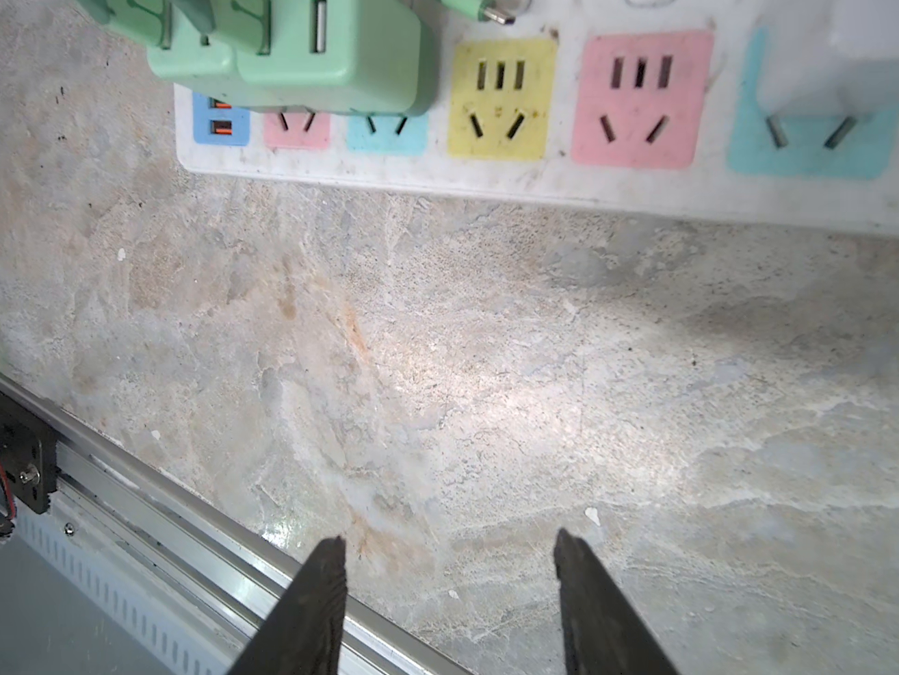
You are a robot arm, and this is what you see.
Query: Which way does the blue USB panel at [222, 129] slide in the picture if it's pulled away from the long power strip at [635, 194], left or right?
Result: Left.
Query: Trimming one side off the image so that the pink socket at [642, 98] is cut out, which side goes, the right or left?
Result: Right.
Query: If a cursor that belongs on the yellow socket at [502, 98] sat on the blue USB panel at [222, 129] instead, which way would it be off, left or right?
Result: Left.
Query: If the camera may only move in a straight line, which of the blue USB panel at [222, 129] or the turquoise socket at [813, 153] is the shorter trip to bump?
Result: The turquoise socket.
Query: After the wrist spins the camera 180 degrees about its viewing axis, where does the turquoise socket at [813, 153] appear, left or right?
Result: Left.
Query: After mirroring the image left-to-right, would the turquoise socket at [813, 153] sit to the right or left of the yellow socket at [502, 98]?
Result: Left.
